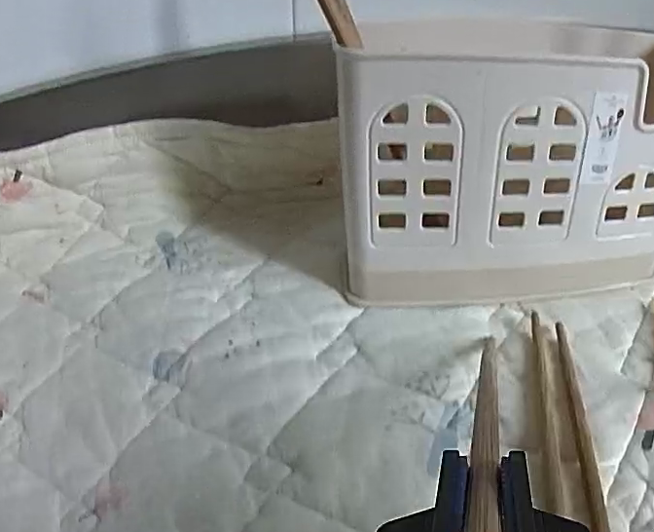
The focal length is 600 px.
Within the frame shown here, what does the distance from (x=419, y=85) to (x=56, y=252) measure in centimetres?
28.4

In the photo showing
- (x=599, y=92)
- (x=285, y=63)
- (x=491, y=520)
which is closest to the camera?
(x=491, y=520)

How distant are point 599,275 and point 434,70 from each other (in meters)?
0.159

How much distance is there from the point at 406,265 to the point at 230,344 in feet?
0.336

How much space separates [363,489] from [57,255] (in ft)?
0.938

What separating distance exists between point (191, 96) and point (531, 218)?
0.243 meters

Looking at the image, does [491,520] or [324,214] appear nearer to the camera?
[491,520]

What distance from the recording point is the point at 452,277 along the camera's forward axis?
31.9 centimetres

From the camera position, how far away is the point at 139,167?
1.328 feet

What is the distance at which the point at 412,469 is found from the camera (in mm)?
238

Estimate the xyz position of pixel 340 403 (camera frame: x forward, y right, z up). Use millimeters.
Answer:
(273, 5, -63)

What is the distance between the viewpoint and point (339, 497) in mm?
230

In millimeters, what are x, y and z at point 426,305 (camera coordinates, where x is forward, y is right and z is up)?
(326, 55, -22)

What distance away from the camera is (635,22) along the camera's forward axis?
44.0 cm

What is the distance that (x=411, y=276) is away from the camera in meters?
0.321

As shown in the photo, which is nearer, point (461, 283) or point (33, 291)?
point (461, 283)

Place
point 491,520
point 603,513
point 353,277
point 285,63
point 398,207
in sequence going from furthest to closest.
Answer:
point 285,63, point 353,277, point 398,207, point 603,513, point 491,520

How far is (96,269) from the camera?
38.5 centimetres

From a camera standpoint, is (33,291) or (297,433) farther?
(33,291)

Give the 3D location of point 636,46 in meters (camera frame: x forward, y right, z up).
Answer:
(0.300, 0.172, 0.134)

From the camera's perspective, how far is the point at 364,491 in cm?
23.1

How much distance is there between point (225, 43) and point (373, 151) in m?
0.192

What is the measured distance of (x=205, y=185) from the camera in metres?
0.423
